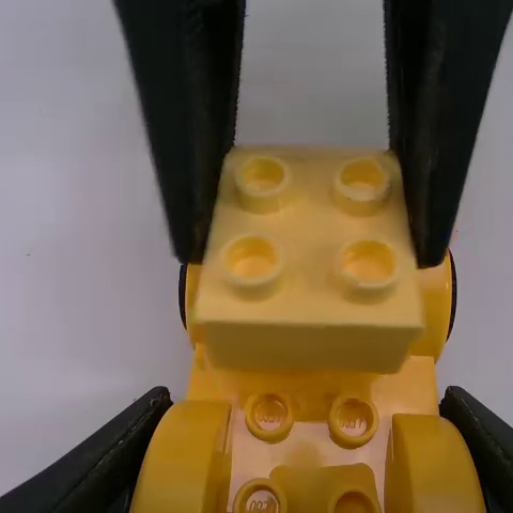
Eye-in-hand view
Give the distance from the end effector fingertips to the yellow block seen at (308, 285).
44 mm
